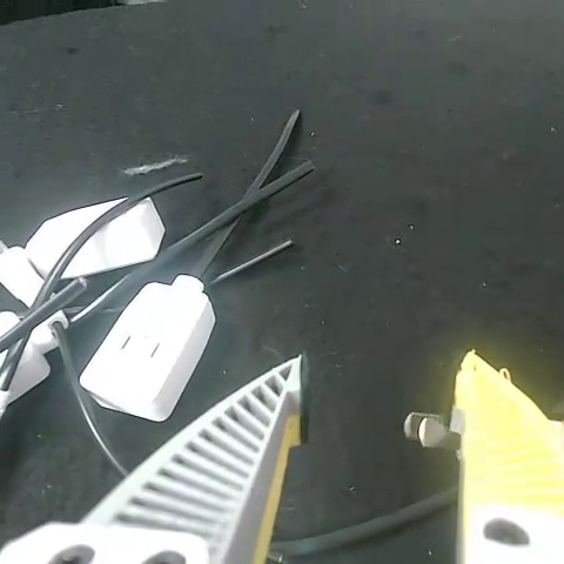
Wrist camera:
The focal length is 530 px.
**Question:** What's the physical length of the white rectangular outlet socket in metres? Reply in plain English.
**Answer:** Looks like 0.057 meters.

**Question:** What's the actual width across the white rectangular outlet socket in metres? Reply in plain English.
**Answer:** Close to 0.034 meters.

